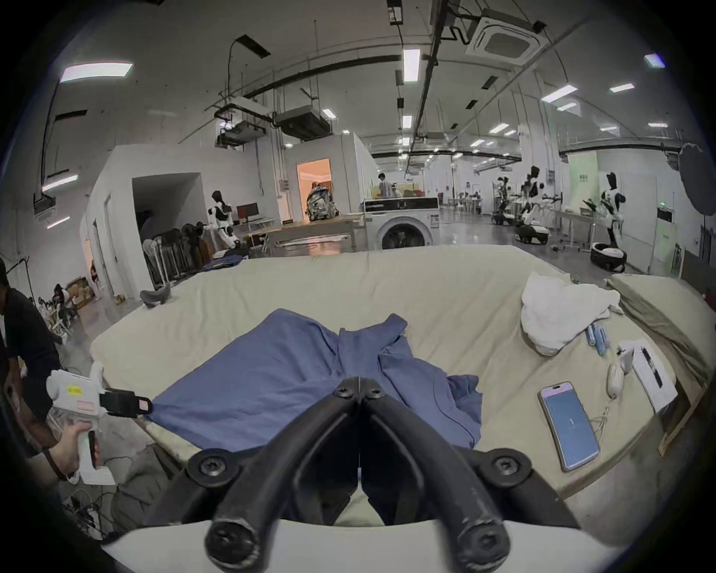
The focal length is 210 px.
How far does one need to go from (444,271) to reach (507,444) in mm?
636

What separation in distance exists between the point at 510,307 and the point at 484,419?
1.143 ft

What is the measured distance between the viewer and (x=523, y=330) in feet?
1.22

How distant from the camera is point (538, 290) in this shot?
485mm

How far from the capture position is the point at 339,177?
6035 mm

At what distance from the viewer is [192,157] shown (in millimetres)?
3417

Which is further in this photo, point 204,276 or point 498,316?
point 204,276

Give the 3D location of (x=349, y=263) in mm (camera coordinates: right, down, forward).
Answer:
(-37, -106, 963)

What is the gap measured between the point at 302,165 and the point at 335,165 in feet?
3.76

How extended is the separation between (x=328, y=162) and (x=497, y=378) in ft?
23.22

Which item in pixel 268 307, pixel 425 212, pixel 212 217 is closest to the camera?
pixel 268 307

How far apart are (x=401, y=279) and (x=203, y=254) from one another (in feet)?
16.91

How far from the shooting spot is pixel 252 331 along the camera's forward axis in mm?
494

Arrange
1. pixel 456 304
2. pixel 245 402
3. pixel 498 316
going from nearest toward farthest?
pixel 245 402 < pixel 498 316 < pixel 456 304

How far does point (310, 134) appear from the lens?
5210mm

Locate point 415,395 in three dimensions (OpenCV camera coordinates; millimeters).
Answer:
(84, 158, 275)

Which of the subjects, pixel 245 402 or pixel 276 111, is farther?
pixel 276 111

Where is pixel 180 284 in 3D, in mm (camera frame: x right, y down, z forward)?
(-1034, -11, 954)

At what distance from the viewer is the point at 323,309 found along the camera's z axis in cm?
58.8

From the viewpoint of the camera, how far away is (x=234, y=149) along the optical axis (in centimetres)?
489.6

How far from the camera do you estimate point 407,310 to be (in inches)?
20.89

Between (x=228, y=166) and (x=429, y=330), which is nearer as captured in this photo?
(x=429, y=330)

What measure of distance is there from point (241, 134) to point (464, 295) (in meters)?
6.72
